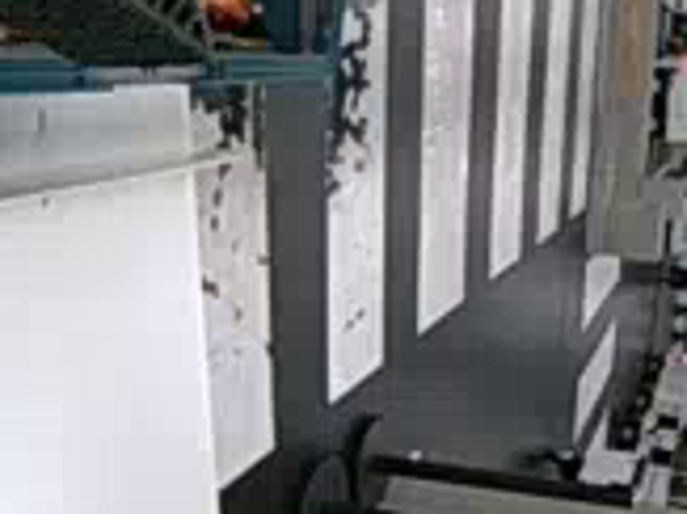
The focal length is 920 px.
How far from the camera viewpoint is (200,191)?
2079mm

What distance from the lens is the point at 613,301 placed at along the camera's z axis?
8.220 m

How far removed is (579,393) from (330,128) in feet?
16.726

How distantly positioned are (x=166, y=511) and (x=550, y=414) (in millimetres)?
5643

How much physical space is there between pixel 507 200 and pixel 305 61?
13.212 feet

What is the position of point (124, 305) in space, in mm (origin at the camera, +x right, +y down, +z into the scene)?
(-134, 32, 624)

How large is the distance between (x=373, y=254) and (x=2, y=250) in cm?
244.7

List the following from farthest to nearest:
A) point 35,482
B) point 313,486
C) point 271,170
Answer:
1. point 313,486
2. point 271,170
3. point 35,482

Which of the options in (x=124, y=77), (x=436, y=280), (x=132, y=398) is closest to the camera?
(x=124, y=77)

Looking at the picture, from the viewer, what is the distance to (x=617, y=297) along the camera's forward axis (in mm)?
8639

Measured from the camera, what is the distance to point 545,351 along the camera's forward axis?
18.392ft

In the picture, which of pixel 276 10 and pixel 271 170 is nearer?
pixel 276 10

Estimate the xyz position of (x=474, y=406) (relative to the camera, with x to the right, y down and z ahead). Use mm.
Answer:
(608, 698, 4222)

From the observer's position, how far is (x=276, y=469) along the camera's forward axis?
2.489 meters

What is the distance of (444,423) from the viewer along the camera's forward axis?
3832mm

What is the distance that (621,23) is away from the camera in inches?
260.73

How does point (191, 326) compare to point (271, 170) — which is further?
point (271, 170)

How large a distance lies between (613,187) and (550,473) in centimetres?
222.8

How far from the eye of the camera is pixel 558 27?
4.967 meters

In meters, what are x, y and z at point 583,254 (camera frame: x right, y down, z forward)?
(1.744, -0.024, 6.519)

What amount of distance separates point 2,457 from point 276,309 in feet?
6.141

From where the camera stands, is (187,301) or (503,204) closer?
(187,301)

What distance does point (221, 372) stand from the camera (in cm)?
220.4
